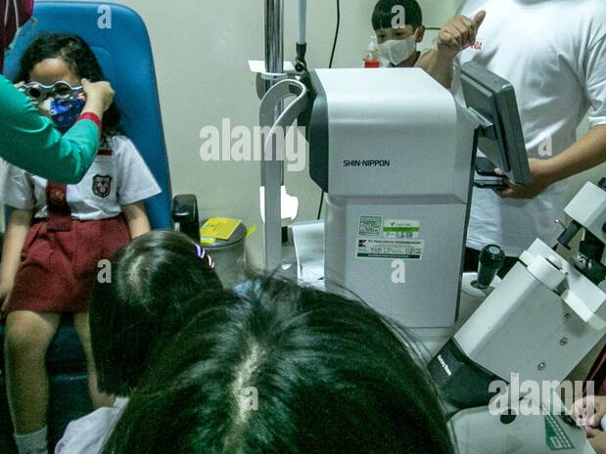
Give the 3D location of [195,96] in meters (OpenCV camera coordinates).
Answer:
(-0.47, -0.56, 2.41)

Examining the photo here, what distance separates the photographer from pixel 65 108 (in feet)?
5.04

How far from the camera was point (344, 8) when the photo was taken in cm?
241

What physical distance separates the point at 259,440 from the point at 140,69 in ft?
5.08

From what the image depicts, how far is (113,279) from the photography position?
107 centimetres

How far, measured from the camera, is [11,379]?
1521mm

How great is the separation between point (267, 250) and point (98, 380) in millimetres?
536

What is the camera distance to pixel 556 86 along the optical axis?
5.23ft

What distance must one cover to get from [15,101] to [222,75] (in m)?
1.39

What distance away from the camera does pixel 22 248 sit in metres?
1.72

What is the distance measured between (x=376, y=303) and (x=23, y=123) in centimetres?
77

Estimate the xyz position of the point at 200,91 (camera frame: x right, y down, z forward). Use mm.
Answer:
(-445, -580, 2402)

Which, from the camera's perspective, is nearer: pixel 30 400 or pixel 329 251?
pixel 329 251

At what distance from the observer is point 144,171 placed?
1.78m

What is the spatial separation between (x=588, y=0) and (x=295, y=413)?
152cm

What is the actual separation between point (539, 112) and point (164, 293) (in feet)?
3.80

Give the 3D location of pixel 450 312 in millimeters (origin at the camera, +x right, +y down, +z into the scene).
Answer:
(246, 143, 1022)

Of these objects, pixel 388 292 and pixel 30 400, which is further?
pixel 30 400

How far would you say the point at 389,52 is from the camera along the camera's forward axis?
90.0 inches

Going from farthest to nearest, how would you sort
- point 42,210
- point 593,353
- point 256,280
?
point 42,210, point 593,353, point 256,280

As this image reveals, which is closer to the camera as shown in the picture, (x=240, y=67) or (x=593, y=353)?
(x=593, y=353)

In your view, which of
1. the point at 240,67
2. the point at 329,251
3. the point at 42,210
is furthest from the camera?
the point at 240,67

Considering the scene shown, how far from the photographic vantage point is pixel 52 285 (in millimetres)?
1559
